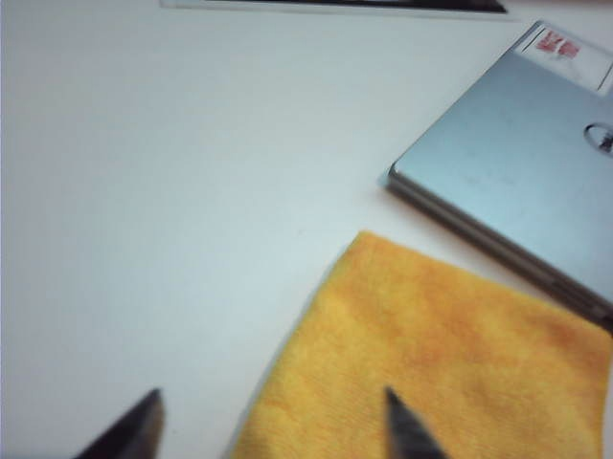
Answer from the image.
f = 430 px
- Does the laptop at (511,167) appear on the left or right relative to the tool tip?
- Confirmed: right.
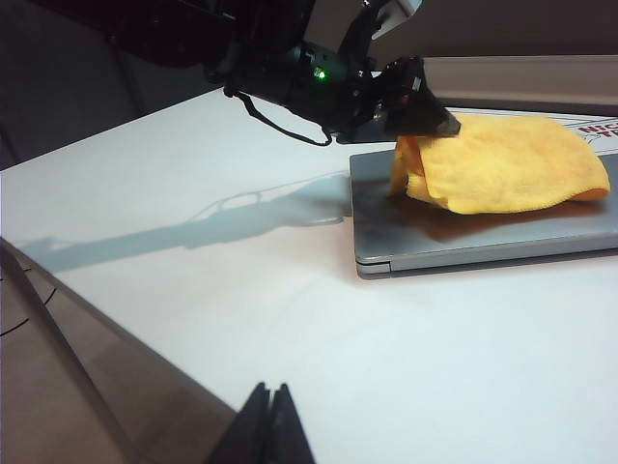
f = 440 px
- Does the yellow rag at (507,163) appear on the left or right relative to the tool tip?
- Confirmed: right.
